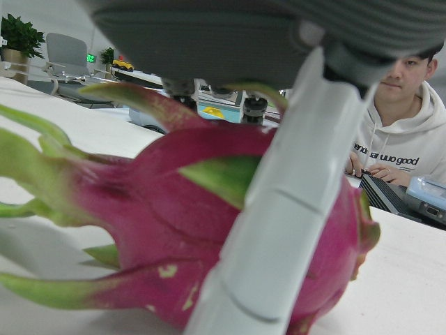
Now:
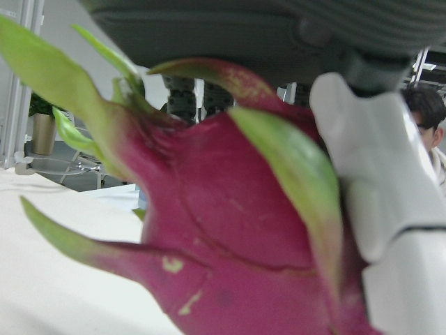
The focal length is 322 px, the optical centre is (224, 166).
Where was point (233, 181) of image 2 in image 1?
moved
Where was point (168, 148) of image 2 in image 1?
moved
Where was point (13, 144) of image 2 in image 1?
out of view
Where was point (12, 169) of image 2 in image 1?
out of view
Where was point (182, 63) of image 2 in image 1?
moved
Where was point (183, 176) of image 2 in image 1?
moved
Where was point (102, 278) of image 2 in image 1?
hidden
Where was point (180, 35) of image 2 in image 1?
on the gripper
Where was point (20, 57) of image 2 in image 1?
out of view
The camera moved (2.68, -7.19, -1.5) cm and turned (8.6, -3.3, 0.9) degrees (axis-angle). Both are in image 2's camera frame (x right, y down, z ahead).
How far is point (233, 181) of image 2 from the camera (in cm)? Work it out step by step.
Match in image 1: it moved, so can't triangulate
Estimated depth ≈ 8.9 cm
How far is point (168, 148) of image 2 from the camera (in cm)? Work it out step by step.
Match in image 1: it moved, so can't triangulate
Estimated depth ≈ 9.8 cm
